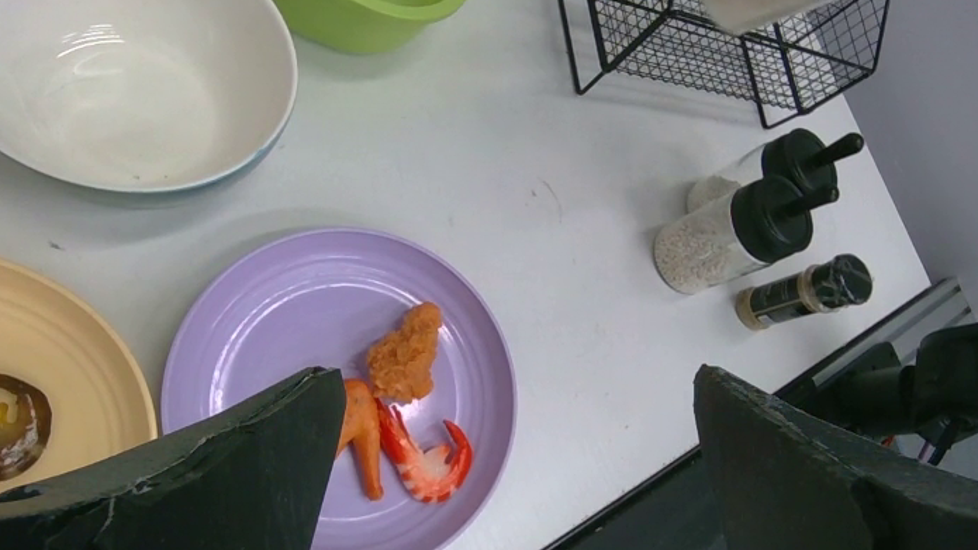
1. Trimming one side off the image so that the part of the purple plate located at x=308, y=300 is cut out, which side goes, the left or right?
left
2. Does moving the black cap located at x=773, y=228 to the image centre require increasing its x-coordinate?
no
